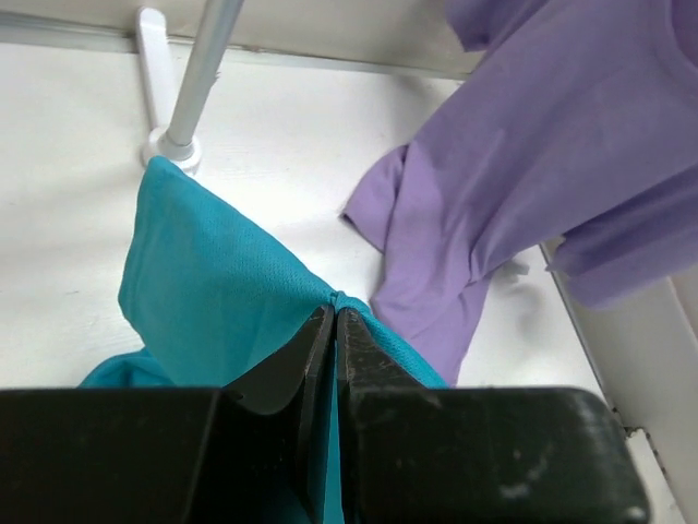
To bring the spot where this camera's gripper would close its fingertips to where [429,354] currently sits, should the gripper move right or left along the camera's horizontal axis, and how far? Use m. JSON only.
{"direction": "right", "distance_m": 0.105}

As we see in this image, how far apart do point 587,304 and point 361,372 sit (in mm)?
585

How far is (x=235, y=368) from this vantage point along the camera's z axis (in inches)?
7.08

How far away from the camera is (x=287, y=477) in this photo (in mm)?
60

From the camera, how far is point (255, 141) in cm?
54.1

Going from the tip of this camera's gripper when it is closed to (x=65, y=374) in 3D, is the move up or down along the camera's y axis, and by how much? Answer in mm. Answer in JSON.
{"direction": "down", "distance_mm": 77}

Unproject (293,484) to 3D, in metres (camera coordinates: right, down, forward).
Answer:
(-0.009, 0.033, 0.064)

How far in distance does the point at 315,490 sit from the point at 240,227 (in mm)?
113

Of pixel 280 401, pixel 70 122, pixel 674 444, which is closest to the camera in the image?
pixel 280 401

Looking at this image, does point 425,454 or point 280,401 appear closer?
point 425,454

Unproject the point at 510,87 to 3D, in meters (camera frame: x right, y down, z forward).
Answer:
(0.208, -0.236, 0.556)

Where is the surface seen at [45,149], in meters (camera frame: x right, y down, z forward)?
(-0.303, -0.118, 0.417)

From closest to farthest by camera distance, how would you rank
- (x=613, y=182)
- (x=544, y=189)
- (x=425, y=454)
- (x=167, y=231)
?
(x=425, y=454) → (x=167, y=231) → (x=613, y=182) → (x=544, y=189)

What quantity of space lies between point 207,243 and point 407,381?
0.121 meters

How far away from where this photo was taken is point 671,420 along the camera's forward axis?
27.25 inches

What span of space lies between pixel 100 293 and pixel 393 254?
0.338m

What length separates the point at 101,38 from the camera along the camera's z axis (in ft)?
1.591

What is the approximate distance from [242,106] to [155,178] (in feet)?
1.290

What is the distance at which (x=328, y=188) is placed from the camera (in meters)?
0.572

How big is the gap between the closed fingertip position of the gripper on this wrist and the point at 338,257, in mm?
396

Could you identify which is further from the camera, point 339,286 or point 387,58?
point 387,58

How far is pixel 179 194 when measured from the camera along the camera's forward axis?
0.188m

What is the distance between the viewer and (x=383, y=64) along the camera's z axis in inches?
28.97

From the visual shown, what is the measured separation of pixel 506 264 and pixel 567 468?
0.699 m

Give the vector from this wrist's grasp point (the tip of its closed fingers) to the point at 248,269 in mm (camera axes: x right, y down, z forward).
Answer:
(-35, -16, 17)

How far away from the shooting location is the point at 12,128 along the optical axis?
16.11 inches

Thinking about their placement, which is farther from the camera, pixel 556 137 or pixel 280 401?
pixel 556 137
